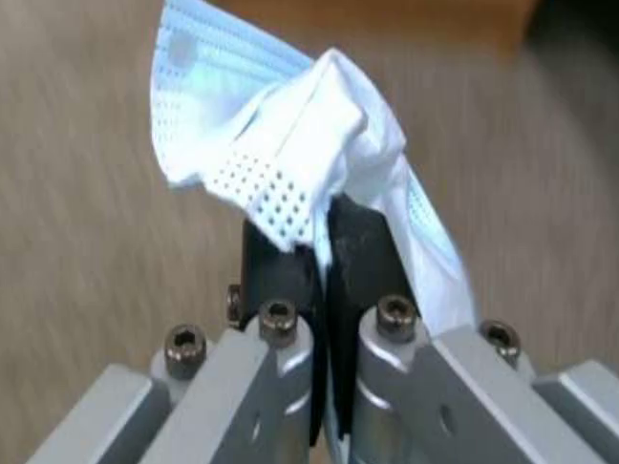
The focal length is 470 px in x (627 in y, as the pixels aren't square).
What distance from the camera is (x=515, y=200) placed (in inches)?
18.50

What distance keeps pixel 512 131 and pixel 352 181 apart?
1.429 feet

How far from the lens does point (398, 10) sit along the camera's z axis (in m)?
0.535

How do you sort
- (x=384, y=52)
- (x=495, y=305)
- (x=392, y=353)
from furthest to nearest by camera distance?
(x=384, y=52) > (x=495, y=305) > (x=392, y=353)

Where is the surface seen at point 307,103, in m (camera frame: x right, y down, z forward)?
(-0.001, -0.027, 0.129)

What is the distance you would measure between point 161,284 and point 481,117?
0.363 metres

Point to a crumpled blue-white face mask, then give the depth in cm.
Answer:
(254, 126), 12.8 cm

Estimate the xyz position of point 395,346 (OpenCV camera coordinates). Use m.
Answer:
(0.017, 0.016, 0.093)

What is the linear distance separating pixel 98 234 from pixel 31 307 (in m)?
0.065

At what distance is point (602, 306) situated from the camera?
16.87 inches

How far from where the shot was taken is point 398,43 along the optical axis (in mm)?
541

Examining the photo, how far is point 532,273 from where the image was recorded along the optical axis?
0.430 metres

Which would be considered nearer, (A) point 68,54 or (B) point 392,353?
(B) point 392,353

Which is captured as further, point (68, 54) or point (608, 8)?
point (608, 8)

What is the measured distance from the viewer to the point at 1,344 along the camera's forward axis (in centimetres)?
28.6

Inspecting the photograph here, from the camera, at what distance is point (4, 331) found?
0.954 feet

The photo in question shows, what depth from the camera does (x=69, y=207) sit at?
0.357 metres

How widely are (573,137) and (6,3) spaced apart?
25.29 inches
